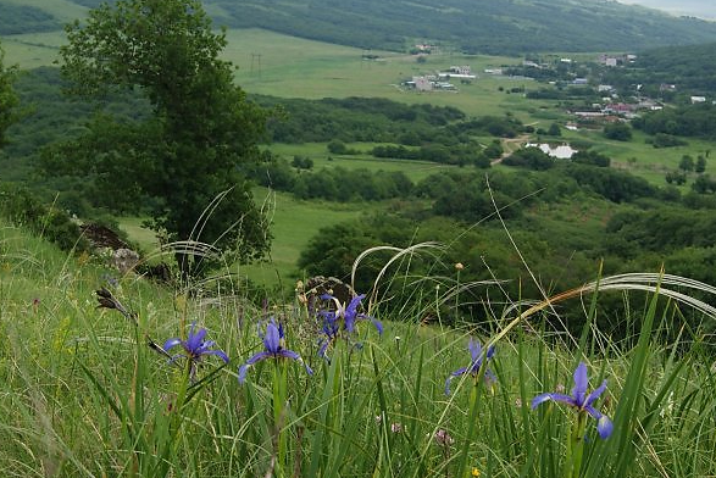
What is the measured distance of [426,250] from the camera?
12.1 feet

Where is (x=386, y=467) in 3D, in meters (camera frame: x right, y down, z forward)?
(0.08, 0.63, 2.48)

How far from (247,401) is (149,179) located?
23.3m

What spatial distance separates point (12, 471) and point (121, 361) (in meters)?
0.96

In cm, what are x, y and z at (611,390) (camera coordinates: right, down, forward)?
(90, 53, 313)

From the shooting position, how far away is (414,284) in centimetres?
379

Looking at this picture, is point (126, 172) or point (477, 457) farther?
point (126, 172)

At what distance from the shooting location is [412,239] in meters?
3.55

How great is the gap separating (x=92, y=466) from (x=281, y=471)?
0.64 metres

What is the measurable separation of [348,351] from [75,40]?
26.1 m

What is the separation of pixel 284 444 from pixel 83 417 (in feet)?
2.36

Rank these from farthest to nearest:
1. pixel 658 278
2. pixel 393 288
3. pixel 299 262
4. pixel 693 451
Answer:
pixel 299 262 > pixel 393 288 > pixel 693 451 > pixel 658 278

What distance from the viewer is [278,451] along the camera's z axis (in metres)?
2.31

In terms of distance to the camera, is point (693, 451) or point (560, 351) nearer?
point (693, 451)

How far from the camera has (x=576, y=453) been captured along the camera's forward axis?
2.22 m

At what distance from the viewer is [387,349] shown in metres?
3.64

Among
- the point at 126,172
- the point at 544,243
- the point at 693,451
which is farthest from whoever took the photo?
the point at 126,172

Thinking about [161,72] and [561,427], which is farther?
[161,72]

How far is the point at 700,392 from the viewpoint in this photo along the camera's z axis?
10.7 feet

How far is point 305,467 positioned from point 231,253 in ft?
5.15

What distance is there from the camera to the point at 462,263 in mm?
3156

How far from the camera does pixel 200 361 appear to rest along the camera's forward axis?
2845 millimetres

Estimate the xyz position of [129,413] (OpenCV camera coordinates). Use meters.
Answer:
(-0.60, 0.46, 2.38)
